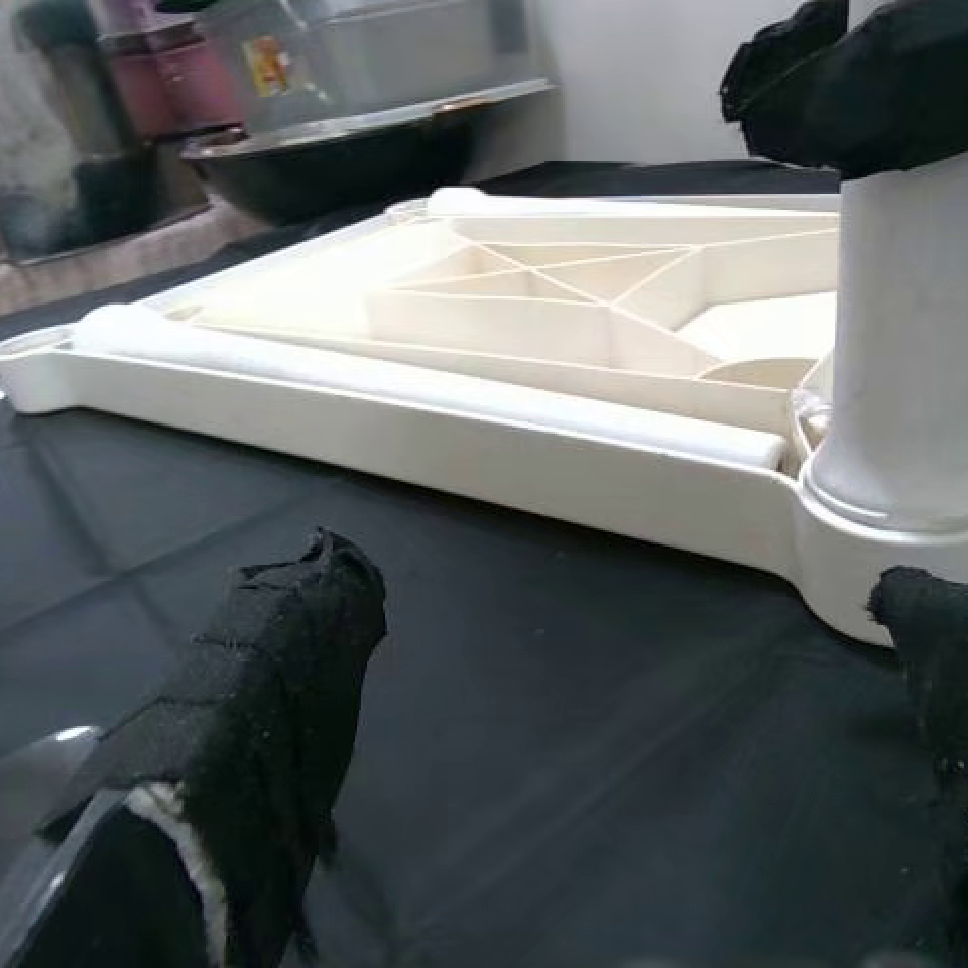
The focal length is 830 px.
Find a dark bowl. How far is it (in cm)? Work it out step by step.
Pixel: (283, 172)
Opposite edges: (209, 181), (470, 155)
Span in the image = sqrt((470 - 209)^2 + (181 - 155)^2) = 262 px
Physical span: about 26.9 cm
Distance = focal length * physical span / span in the image = 830 * 26.9 / 262 = 85.2 cm
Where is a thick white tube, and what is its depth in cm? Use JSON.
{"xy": [906, 462], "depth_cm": 18.6}
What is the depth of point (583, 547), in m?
0.263
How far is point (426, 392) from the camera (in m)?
0.295
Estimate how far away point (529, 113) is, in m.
0.921
